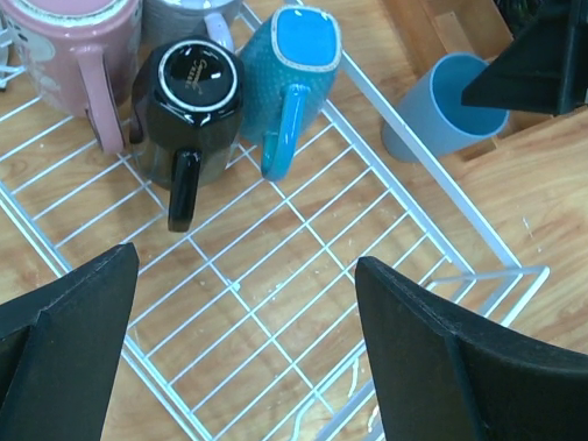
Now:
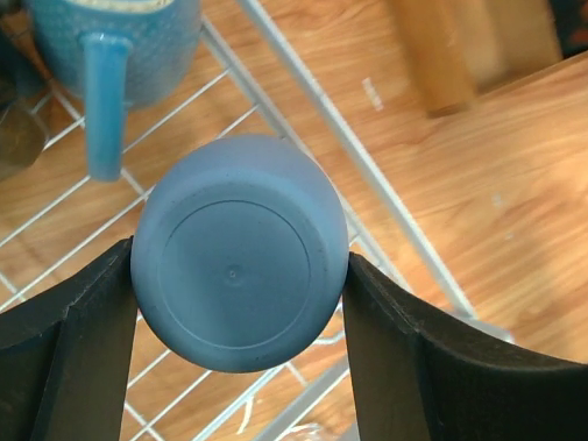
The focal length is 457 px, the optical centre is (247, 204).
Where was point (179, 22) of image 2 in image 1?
[333, 80]
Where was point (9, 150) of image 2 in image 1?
[227, 156]
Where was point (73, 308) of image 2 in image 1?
on the gripper
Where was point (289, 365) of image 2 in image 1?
hidden
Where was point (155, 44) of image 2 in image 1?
[319, 92]
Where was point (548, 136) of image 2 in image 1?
[558, 175]
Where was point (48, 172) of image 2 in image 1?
[211, 193]
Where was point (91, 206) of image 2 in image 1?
[239, 217]
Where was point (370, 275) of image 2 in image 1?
on the gripper
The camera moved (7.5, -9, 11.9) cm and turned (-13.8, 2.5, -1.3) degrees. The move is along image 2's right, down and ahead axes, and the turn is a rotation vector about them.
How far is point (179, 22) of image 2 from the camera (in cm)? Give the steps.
Match in image 1: (333, 80)
Lens distortion: small
Corrected for the turn = (333, 80) rotated by (13.8, -2.5, 1.3) degrees = (324, -45)
Parallax in x = 324 - 179 = 145 px
Pixels from centre = 324 - 247 = 77 px
Depth = (focal length * move right - pixels from centre * move ahead) / parallax = (457 * 7.5 - 77 * 11.9) / 145 = (3427.5 - 916.3) / 145 = 2511.2 / 145 = 17.3 cm
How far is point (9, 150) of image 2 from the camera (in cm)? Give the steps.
Match in image 1: (227, 156)
Lens distortion: small
Corrected for the turn = (227, 156) rotated by (13.8, -2.5, 1.3) degrees = (208, 38)
Parallax in x = 208 - 9 = 199 px
Pixels from centre = 208 - 247 = -39 px
Depth = (focal length * move right - pixels from centre * move ahead) / parallax = (457 * 7.5 - (-39) * 11.9) / 199 = (3427.5 - (-464.1)) / 199 = 3891.6 / 199 = 19.6 cm
